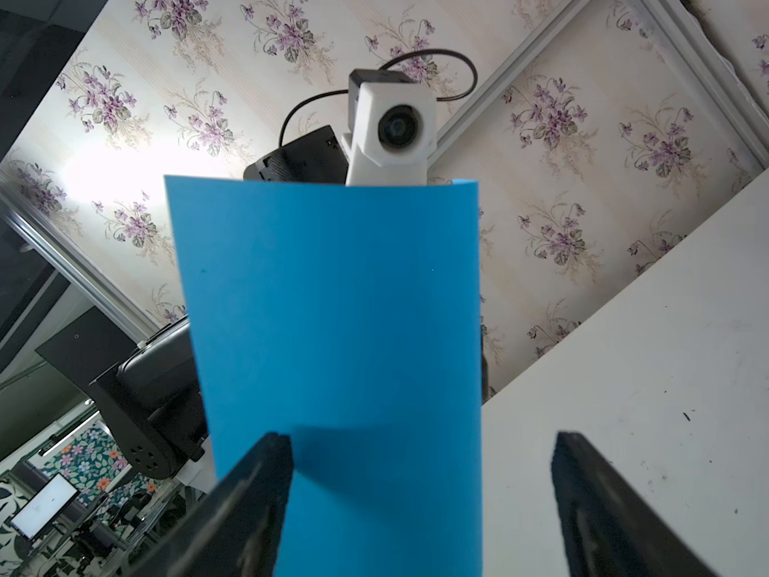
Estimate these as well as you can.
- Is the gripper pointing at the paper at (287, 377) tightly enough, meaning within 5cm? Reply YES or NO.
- YES
